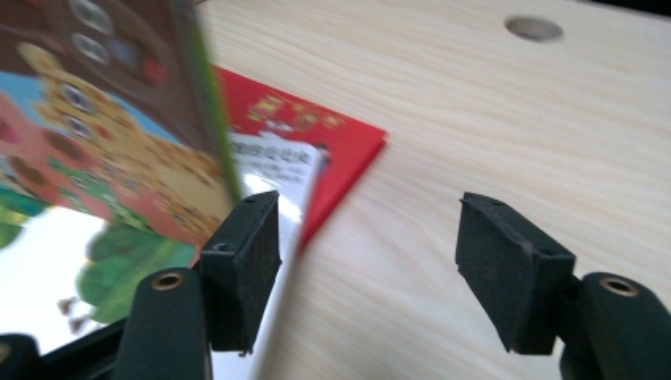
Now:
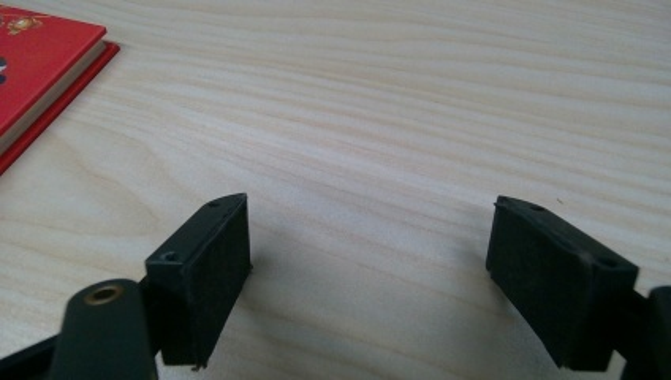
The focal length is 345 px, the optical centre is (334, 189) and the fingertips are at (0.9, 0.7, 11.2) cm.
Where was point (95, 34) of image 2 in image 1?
[379, 134]
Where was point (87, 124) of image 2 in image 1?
[375, 201]
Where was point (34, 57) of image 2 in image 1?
[346, 147]
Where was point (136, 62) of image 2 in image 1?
[399, 158]
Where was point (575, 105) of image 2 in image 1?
out of view
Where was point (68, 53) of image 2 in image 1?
[366, 147]
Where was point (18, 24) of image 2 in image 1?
[329, 120]
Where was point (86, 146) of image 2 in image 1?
[376, 218]
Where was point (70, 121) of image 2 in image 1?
[361, 195]
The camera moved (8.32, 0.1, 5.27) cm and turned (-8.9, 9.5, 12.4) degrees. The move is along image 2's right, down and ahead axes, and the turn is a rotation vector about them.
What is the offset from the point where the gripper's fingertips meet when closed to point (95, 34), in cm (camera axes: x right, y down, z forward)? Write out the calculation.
Same point in image 1: (379, 134)
Lens distortion: small
Without the rotation = (379, 134) rotated by (8.9, -9.5, -12.4) degrees = (303, 75)
Disparity in x = 303 − 95 = 208 px
Pixels from centre = 303 − 334 = -31 px
Depth = (focal length × move right − pixels from centre × move ahead) ÷ disparity = (345 × 8.32 − (-31) × 5.27) ÷ 208 = (2870.4 − (-163.37)) ÷ 208 = 3033.77 ÷ 208 = 14.6 cm
Right of the camera ≈ -10.2 cm
Down from the camera ≈ -6.7 cm
From the fingertips = (right, down, depth) − fingertips = (-10.2, -6.7, 14.6) − (0.9, 0.7, 11.2) = (-11.1, -7.4, 3.4) cm
Between the fingers? no
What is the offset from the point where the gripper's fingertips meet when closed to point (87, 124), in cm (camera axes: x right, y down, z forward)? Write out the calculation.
Same point in image 1: (375, 201)
Lens distortion: small
Without the rotation = (375, 201) rotated by (8.9, -9.5, -12.4) degrees = (314, 145)
Disparity in x = 314 − 87 = 227 px
Pixels from centre = 314 − 334 = -20 px
Depth = (focal length × move right − pixels from centre × move ahead) ÷ disparity = (345 × 8.32 − (-20) × 5.27) ÷ 227 = (2870.4 − (-105.4)) ÷ 227 = 2975.8 ÷ 227 = 13.1 cm
Right of the camera = (x − centre x) × depth ÷ focal length = (87 − 334) × 13.1 ÷ 345 = -9.4 cm
Down from the camera = (y − centre y) × depth ÷ focal length = (124 − 189) × 13.1 ÷ 345 = -2.5 cm
From the fingertips = (right, down, depth) − fingertips = (-9.4, -2.5, 13.1) − (0.9, 0.7, 11.2) = (-10.3, -3.2, 1.9) cm
Between the fingers? no
